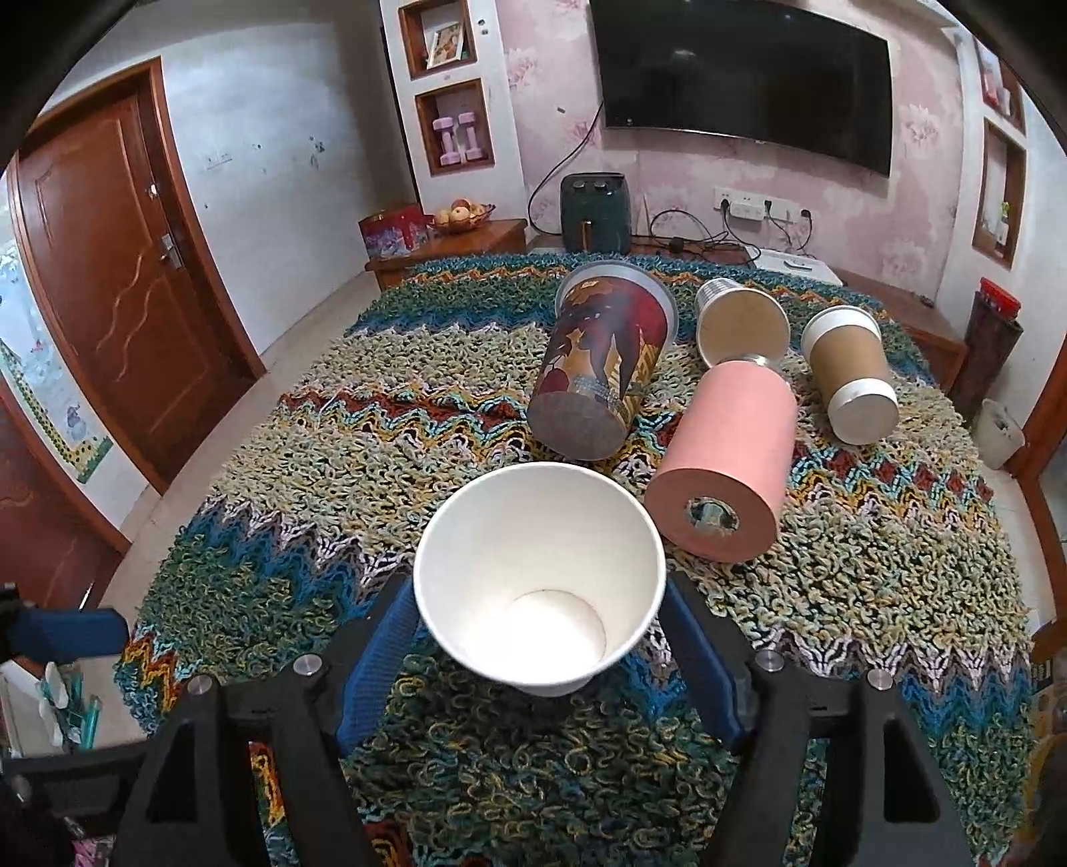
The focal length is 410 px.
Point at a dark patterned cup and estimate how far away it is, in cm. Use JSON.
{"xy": [604, 361], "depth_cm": 20.7}
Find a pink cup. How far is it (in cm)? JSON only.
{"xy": [731, 454], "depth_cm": 15.8}
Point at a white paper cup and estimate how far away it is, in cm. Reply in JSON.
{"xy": [541, 587], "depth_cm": 16.4}
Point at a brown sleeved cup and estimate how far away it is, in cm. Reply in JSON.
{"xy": [851, 374], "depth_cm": 20.4}
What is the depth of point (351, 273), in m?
2.322
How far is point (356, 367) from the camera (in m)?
0.363
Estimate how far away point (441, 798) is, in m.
0.131
